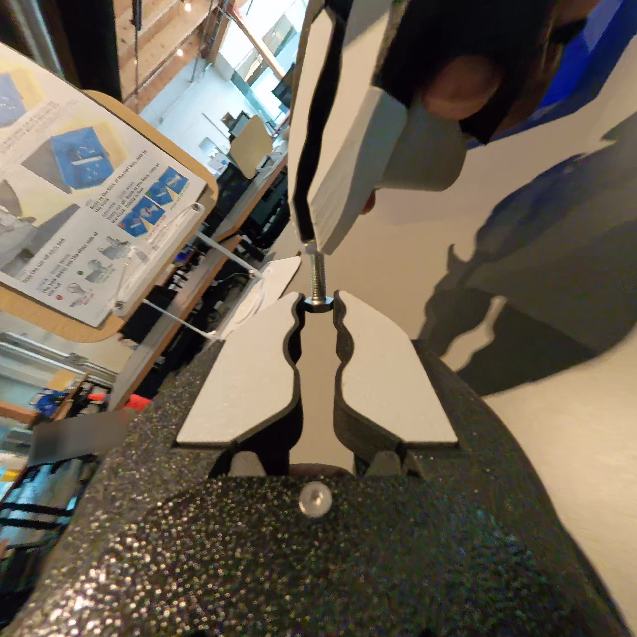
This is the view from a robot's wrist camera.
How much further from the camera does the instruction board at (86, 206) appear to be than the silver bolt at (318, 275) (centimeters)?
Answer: Depth difference is 26.0 cm.
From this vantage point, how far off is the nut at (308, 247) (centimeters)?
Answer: The camera is 12.2 cm from the nut at (308, 247).
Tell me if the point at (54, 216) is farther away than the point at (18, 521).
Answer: Nope
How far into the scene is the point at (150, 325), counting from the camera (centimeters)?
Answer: Roughly 236.0 cm from the viewpoint.
